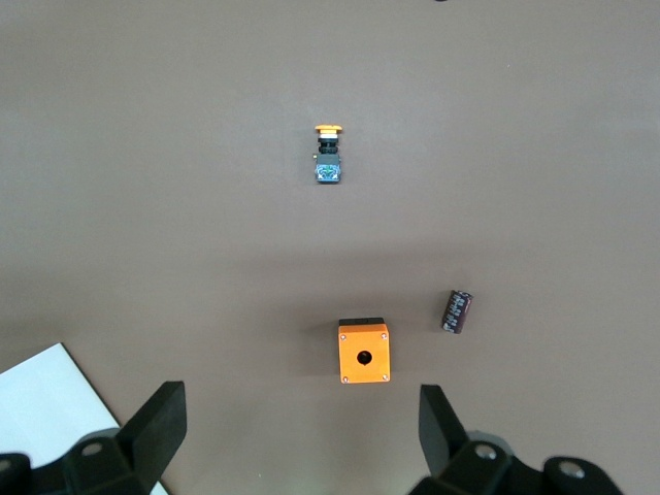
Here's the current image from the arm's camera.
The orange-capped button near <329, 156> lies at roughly 56.9 cm from the camera.
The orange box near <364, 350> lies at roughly 58.1 cm from the camera.
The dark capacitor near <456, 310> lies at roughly 60.8 cm from the camera.
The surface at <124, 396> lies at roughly 66.6 cm from the camera.
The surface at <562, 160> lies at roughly 59.3 cm from the camera.
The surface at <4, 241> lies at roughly 62.5 cm from the camera.
